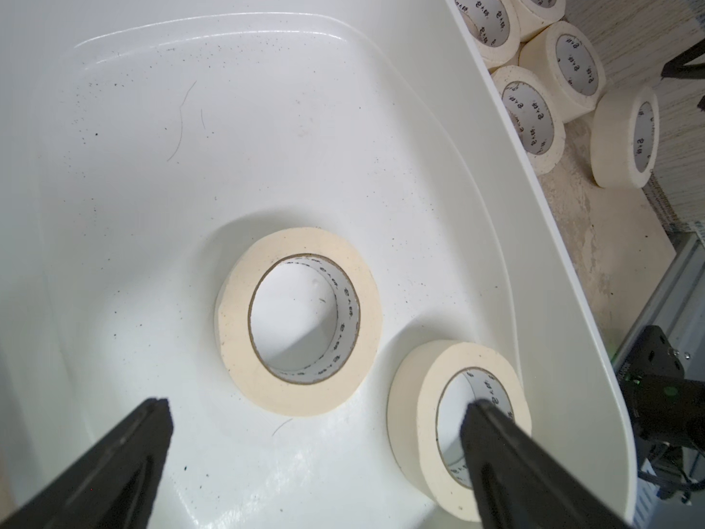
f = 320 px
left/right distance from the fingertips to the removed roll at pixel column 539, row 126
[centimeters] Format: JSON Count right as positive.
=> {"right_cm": 25.6}
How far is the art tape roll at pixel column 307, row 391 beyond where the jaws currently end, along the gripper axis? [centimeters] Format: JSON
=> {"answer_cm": 7.5}
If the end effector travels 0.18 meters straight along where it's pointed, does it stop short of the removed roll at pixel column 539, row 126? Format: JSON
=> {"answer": true}
